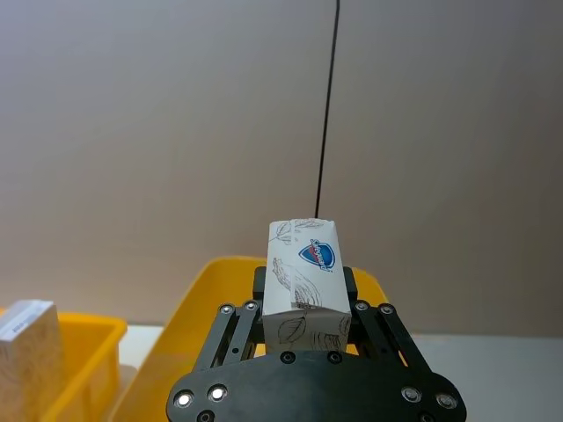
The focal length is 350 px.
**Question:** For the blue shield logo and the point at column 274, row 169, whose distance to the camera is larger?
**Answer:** point at column 274, row 169

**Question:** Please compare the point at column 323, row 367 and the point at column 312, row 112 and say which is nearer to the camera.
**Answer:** point at column 323, row 367

